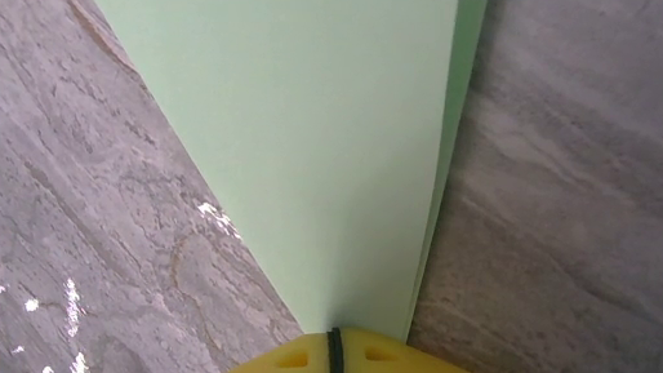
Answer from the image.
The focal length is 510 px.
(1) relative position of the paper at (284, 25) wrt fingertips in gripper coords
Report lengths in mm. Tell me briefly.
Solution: 8 mm left, 59 mm up and 6 mm forward, gripper frame.
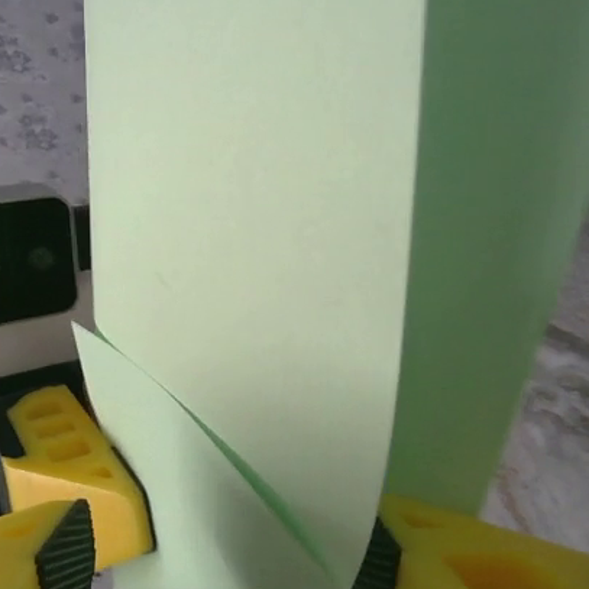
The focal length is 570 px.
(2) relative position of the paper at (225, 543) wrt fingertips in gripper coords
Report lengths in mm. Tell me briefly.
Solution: 2 mm right, 15 mm down and 10 mm forward, gripper frame.
